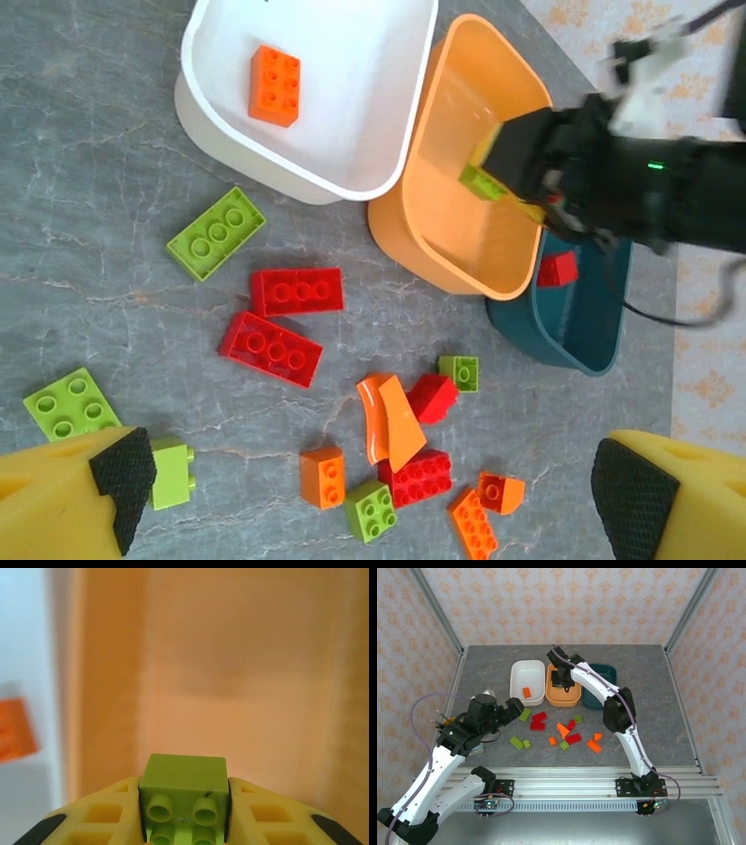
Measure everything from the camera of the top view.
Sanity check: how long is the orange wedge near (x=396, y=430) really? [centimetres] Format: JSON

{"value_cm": 7.2}

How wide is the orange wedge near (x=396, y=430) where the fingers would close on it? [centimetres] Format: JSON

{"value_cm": 4.1}

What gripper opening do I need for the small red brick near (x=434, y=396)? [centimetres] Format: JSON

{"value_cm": 4.3}

